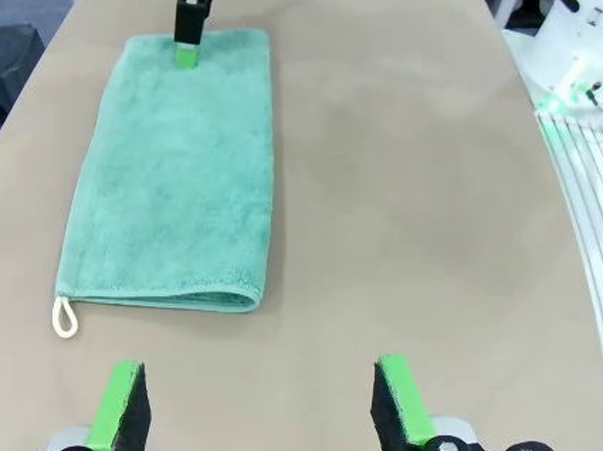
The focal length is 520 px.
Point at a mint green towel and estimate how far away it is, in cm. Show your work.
Pixel: (176, 175)
Edge pixels: (81, 171), (273, 171)
Span in pixels = 273 - 81 = 192 px
Actual span ≈ 17.8 cm
Depth = focal length · actual span / span in pixels = 520 · 17.8 / 192 = 48.2 cm
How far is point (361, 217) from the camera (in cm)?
45.1
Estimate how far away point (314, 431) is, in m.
0.345
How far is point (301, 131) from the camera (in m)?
0.503
